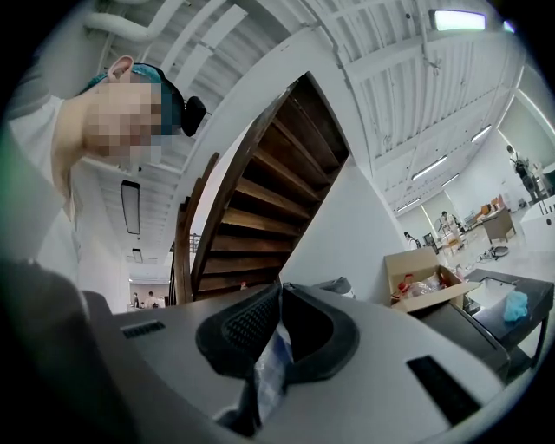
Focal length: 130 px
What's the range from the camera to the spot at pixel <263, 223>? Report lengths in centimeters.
129.9 cm or so.
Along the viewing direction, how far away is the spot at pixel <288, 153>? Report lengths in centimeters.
Its depth is about 108.2 cm.
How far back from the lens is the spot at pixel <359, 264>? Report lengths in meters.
About 1.388 m.
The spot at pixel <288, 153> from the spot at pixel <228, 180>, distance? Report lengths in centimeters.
My estimate is 57.1 cm.
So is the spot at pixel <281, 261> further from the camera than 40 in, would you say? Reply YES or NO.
YES
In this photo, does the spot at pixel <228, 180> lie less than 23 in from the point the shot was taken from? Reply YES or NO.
NO
